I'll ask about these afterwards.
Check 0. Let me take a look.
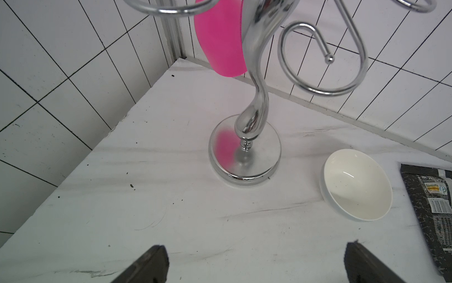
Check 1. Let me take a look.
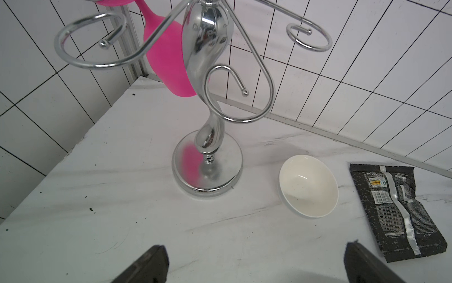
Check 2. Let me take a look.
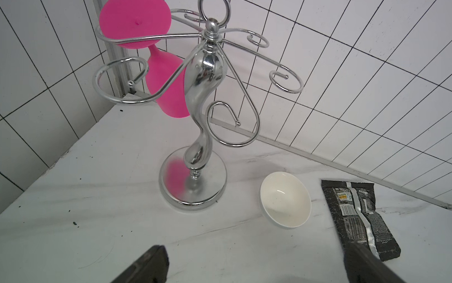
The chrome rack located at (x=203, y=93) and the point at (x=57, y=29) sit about 32.7cm from each other.
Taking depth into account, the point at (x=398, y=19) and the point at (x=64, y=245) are 68.3cm apart.
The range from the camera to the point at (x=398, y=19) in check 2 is 30.6cm.
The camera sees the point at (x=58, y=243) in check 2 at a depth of 33.7cm.
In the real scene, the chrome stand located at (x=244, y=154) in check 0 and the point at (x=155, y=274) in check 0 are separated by 28.4cm, point to point.
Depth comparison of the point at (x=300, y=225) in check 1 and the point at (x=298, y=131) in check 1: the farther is the point at (x=298, y=131) in check 1.
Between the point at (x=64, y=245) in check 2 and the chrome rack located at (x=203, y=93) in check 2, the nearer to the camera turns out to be the chrome rack located at (x=203, y=93) in check 2.
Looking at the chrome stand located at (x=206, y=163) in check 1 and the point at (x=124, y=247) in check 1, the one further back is the chrome stand located at (x=206, y=163) in check 1.
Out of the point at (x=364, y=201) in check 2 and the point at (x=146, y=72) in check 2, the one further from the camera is the point at (x=364, y=201) in check 2.
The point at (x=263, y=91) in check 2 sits 48.5cm from the camera.
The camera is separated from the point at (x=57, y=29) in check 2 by 38.7cm.
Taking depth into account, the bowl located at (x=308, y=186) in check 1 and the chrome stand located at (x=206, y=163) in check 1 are 22.1cm apart.
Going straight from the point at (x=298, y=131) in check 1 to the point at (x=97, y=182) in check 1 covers 45.4cm.
